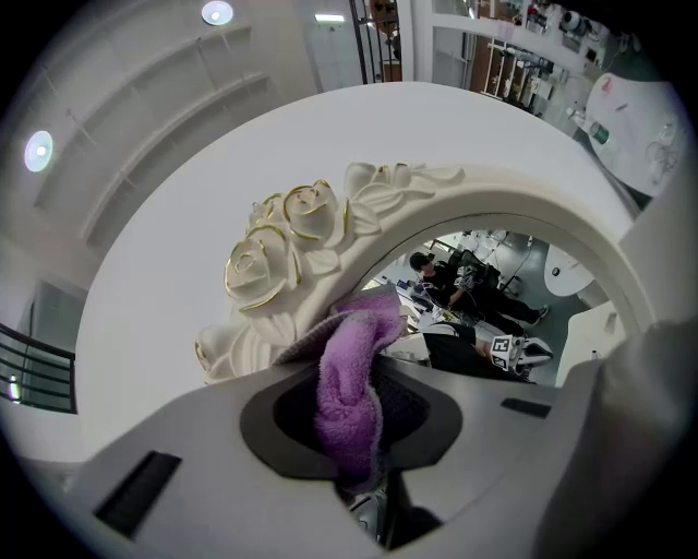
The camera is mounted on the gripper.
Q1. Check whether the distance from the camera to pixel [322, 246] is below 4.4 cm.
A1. Nope

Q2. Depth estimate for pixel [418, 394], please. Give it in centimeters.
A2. 5.9 cm

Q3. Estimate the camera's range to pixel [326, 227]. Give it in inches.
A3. 3.9 in

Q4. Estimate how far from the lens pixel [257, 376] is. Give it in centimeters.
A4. 7.1 cm

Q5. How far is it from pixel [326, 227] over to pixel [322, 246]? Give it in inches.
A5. 0.5 in

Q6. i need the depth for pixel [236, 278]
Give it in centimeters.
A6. 8.4 cm

